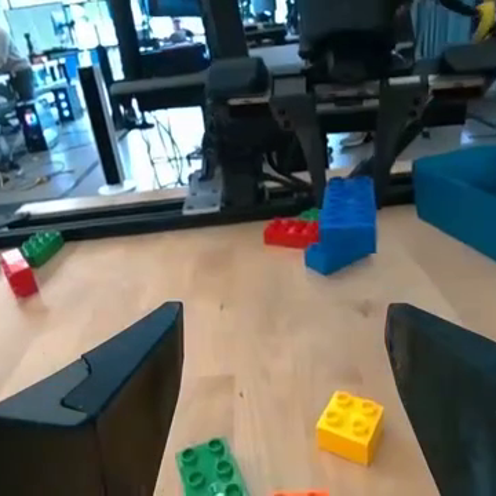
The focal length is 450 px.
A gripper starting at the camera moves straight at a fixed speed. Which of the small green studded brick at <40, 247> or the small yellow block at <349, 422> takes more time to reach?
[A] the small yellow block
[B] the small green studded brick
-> B
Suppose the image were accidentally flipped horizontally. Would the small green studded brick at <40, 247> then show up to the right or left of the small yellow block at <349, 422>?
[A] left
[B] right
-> B
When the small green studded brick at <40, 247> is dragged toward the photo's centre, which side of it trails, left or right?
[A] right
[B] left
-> B
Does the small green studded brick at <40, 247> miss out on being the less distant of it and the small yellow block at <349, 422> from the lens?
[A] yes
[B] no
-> A
